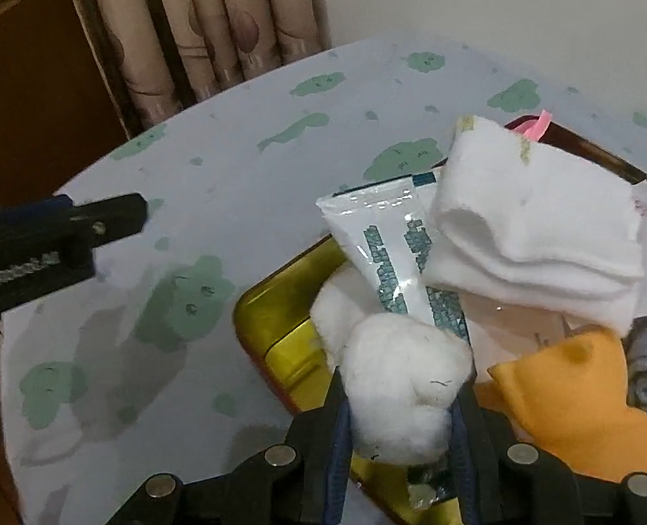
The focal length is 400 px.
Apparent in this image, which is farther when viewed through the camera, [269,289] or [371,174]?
[371,174]

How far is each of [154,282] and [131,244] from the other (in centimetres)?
5.0

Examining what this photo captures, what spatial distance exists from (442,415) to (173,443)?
0.476 ft

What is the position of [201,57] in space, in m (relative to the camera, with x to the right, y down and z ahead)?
(-0.232, -0.361, 0.639)

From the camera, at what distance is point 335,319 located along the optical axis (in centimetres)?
17.7

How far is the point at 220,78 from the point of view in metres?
0.699

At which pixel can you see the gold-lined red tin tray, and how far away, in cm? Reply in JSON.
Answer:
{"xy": [279, 348], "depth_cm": 19.8}

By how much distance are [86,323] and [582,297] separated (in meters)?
0.274

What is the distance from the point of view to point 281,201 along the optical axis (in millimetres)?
284

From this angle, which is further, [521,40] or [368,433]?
[521,40]

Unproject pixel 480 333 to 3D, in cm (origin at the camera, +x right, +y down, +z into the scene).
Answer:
(5.8, 2.7, 14.1)

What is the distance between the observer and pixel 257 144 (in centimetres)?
34.2

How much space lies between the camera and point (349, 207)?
158 mm

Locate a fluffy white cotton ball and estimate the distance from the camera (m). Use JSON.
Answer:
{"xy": [403, 387], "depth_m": 0.098}

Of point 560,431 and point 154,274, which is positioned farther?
point 154,274

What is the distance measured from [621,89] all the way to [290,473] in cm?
44.7

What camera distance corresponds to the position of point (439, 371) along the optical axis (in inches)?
3.89

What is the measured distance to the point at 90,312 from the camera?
0.242 metres

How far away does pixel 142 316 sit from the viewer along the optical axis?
23.3 centimetres
